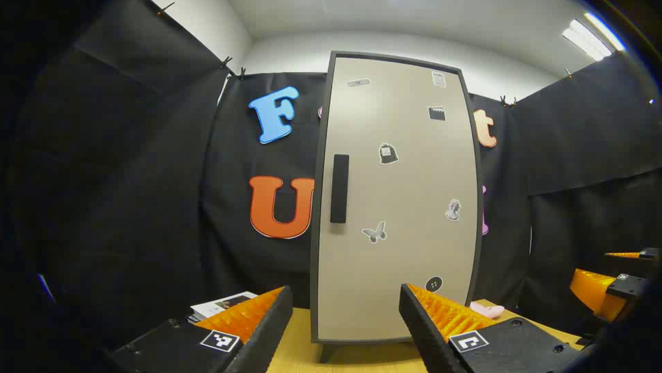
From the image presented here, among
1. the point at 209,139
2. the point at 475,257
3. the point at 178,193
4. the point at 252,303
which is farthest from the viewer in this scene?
the point at 209,139

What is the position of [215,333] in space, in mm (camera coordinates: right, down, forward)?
(-58, 77, 70)

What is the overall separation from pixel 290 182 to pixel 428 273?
2.104 feet

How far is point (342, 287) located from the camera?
0.40 meters

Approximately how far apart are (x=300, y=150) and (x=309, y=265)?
53.1cm

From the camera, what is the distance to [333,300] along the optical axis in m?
0.40

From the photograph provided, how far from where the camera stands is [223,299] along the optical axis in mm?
539

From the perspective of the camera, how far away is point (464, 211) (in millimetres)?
404

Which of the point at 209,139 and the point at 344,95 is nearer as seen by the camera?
the point at 344,95

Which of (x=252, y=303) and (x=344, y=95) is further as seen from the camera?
(x=344, y=95)

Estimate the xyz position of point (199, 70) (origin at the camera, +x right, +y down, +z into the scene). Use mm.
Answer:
(-611, -594, 731)

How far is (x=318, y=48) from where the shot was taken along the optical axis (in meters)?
1.23

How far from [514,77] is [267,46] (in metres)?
1.84

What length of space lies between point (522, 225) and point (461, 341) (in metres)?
1.09

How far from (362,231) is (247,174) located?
643 mm

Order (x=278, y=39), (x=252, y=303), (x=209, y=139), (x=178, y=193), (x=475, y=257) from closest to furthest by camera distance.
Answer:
(x=252, y=303) → (x=475, y=257) → (x=178, y=193) → (x=209, y=139) → (x=278, y=39)

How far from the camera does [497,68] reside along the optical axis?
39.39 inches

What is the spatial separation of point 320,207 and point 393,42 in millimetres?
1473

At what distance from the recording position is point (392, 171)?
1.399ft

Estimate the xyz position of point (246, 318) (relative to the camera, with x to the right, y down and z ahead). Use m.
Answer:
(-0.051, 0.084, 0.098)

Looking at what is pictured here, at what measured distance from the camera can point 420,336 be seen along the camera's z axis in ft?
0.29

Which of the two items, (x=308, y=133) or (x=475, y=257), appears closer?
(x=475, y=257)

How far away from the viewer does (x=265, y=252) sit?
0.81m
